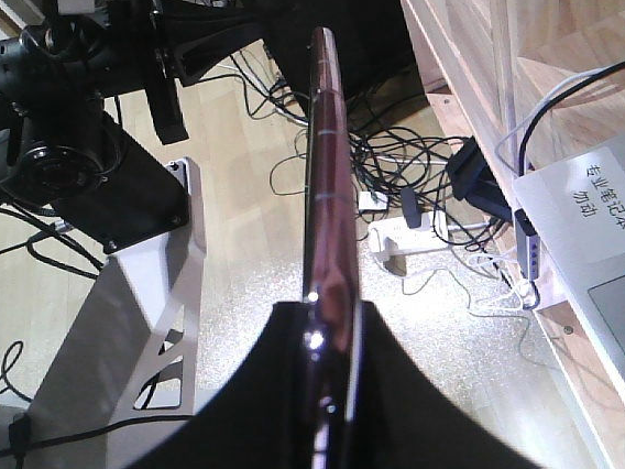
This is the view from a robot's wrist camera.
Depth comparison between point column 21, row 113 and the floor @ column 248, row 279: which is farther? the floor @ column 248, row 279
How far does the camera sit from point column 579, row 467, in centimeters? 103.0 cm
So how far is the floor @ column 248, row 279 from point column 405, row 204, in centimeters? 47.7 cm
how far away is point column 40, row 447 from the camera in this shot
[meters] 0.493 m
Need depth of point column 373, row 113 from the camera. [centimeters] 163.0 cm
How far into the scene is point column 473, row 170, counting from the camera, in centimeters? 118.1 cm
